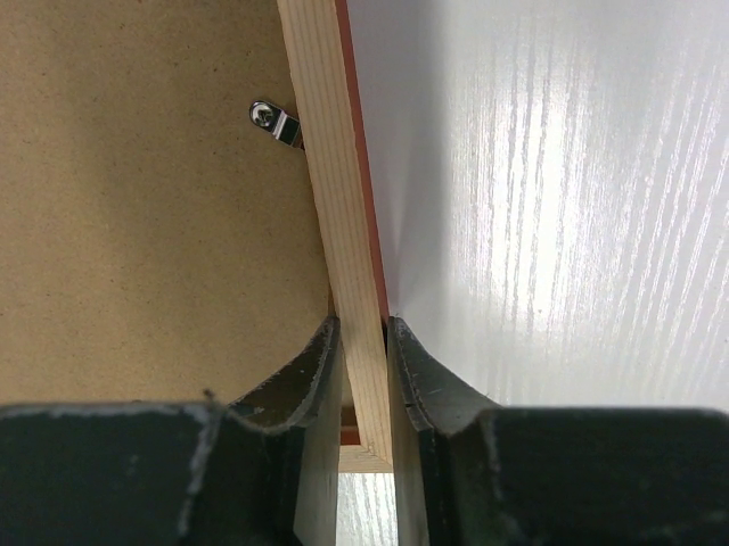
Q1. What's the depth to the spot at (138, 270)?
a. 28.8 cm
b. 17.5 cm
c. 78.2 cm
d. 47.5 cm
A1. b. 17.5 cm

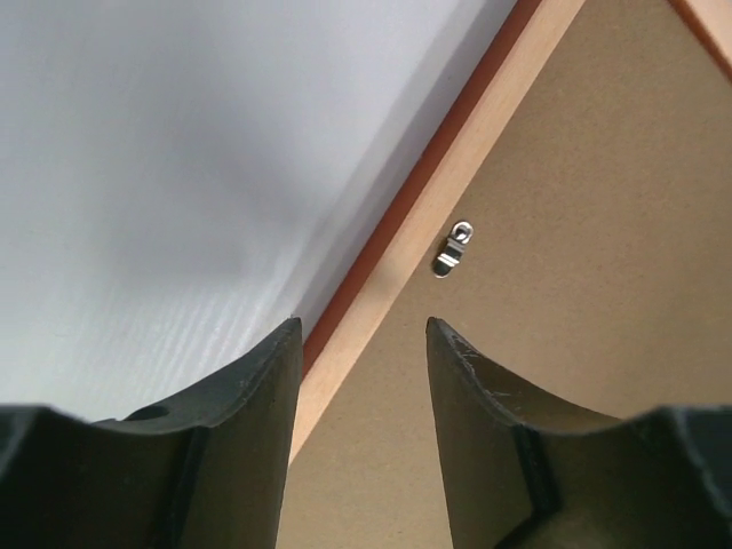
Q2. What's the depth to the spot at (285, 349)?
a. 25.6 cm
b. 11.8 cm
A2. b. 11.8 cm

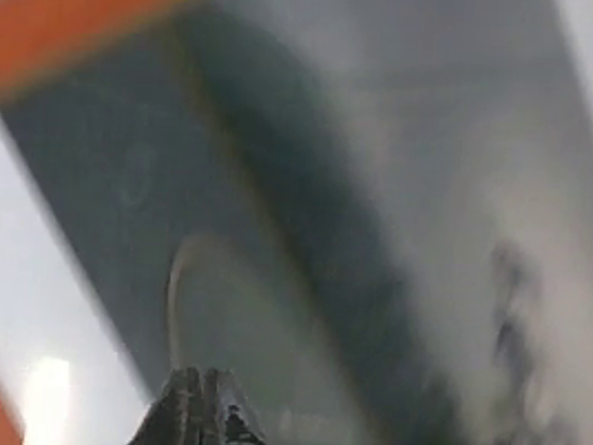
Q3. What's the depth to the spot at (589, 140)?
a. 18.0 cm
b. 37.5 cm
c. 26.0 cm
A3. b. 37.5 cm

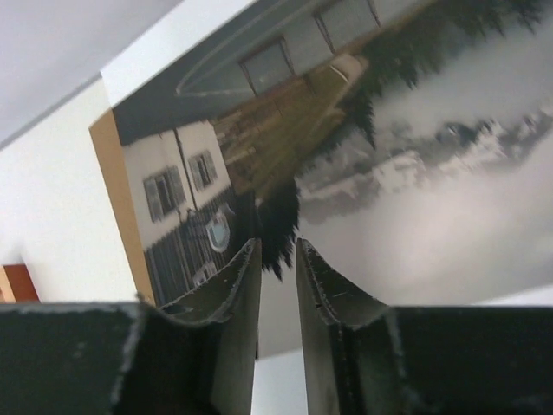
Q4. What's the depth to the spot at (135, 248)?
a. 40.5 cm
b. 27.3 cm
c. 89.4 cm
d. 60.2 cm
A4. b. 27.3 cm

